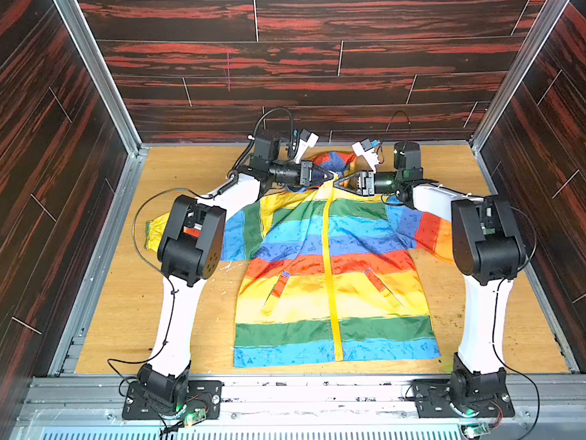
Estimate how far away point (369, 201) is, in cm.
102.0
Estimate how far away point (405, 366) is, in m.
0.798
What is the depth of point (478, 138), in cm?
121.9
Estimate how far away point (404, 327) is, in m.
0.847
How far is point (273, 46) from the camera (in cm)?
96.0
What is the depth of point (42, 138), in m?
0.807
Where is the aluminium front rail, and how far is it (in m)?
(49, 408), 0.744 m
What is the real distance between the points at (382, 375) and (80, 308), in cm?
76.4
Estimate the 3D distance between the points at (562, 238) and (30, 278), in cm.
122.5
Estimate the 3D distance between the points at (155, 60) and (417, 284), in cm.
92.7
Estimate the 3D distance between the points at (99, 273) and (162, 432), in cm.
43.4
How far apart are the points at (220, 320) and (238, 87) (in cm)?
64.6
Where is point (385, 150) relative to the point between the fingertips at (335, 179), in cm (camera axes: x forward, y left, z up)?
-1.2, -12.4, 7.4
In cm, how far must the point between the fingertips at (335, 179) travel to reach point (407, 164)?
18.0
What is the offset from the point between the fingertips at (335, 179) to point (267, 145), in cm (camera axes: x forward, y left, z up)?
-9.9, 16.8, 7.9
